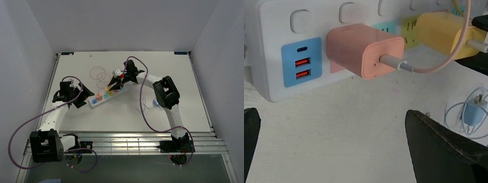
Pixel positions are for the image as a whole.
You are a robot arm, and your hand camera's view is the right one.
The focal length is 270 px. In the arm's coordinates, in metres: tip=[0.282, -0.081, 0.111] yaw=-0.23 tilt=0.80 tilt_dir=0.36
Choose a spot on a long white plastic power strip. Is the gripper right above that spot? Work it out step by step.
Long white plastic power strip: at (264, 8)
Where the gripper would land: (276, 77)
Error right in the image ~ -0.002 m
Error up in the image ~ 0.049 m
Image right, in the arm's axes = (cos(yaw), sin(yaw)) = (cos(-0.23), sin(-0.23)) = (0.974, -0.228)
Image up, in the arm's axes = (-sin(yaw), cos(yaw)) = (0.228, 0.974)
Move = error right * image right + error up * image up = -0.002 * (0.974, -0.228) + 0.049 * (0.228, 0.974) = (0.009, 0.048) m
Target = tip + move = (0.282, -0.081) + (0.009, 0.048) = (0.291, -0.033) m
Distance to move = sqrt(0.009**2 + 0.048**2) = 0.049 m
Lined up (within 0.02 m)? 0.049 >= 0.02, so no
